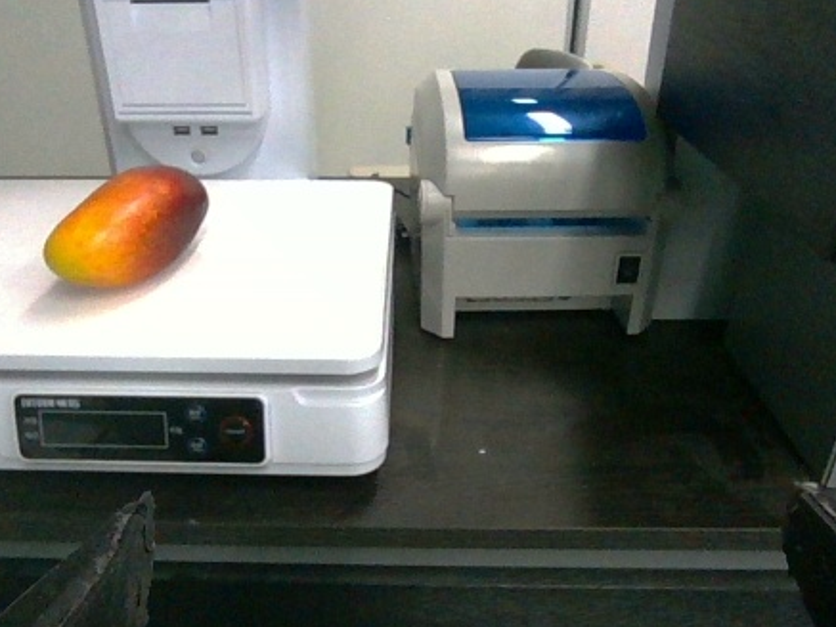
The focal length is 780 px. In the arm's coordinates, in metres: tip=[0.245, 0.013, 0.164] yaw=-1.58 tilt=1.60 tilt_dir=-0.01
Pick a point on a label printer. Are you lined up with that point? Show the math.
Label printer: at (538, 199)
Spot straight below the gripper: below the picture
Gap right in the picture ≈ 0.087 m
Gap up in the picture ≈ 0.431 m
Picture right, in the arm's axes = (cos(yaw), sin(yaw)) = (cos(-1.58), sin(-1.58)) = (-0.009, -1.000)
Picture up, in the arm's axes = (-sin(yaw), cos(yaw)) = (1.000, -0.009)
Move = gap right × picture right + gap up × picture up = 0.087 × (-0.009, -1.000) + 0.431 × (1.000, -0.009) = (0.430, -0.091) m
Target = tip + move = (0.245, 0.013) + (0.430, -0.091) = (0.675, -0.078) m
Length of the move = √(0.430² + (-0.091)²) = 0.440 m
Lined up (within 0.02 m)? 0.440 ≥ 0.02, so no
